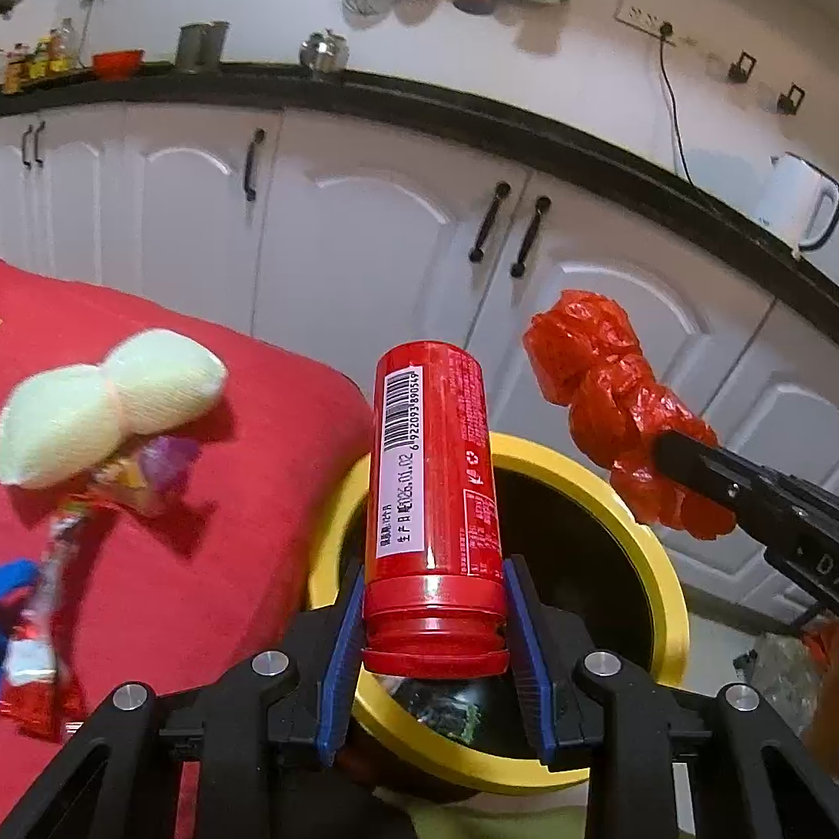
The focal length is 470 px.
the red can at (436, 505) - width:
3.2cm
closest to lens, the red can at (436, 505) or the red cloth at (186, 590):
The red can
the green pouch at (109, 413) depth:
18.7cm
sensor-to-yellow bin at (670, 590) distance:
31.9cm
